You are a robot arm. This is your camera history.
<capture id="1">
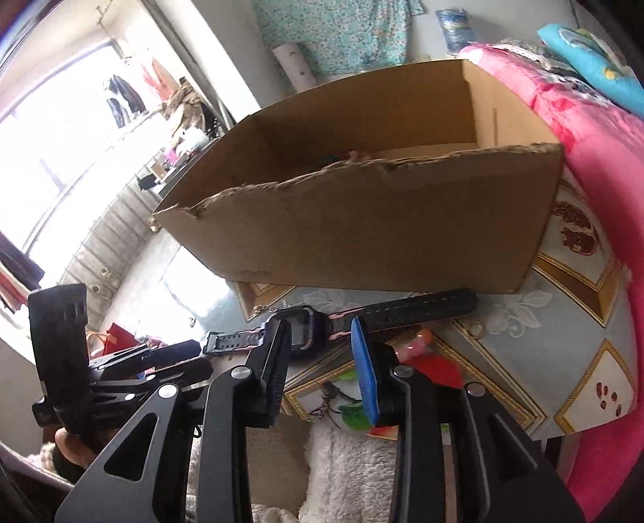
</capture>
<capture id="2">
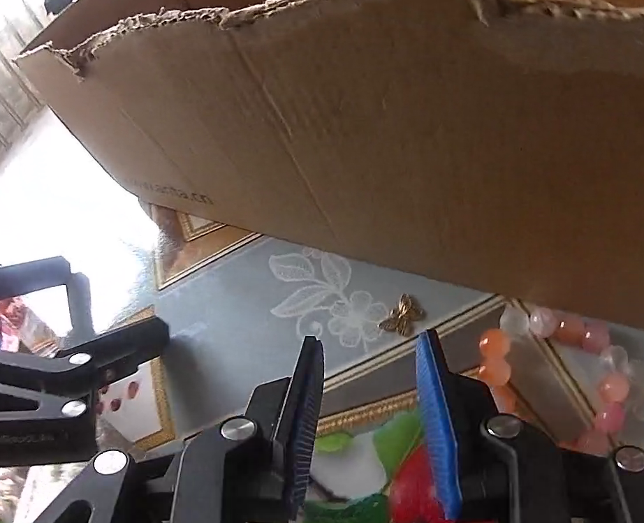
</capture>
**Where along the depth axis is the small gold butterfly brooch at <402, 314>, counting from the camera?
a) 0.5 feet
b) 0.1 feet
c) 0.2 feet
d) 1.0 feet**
a)

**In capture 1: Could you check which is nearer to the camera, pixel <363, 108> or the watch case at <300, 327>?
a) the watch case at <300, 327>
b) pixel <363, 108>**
a)

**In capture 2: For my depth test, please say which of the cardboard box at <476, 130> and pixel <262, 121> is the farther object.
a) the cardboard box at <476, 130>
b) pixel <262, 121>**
b)

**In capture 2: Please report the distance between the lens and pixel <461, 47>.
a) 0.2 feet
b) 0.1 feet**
a)

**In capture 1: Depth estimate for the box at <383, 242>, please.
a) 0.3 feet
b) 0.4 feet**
b)

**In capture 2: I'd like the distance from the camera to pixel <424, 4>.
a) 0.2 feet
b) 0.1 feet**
a)

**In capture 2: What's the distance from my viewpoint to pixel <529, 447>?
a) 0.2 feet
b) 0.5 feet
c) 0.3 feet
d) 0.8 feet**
a)

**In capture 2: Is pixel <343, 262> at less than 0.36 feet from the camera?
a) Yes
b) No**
b)

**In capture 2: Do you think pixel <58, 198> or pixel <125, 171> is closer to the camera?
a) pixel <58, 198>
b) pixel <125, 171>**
b)

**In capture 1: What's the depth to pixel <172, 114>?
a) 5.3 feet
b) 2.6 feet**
a)

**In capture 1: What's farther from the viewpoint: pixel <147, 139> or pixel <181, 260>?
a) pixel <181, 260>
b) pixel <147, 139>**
b)

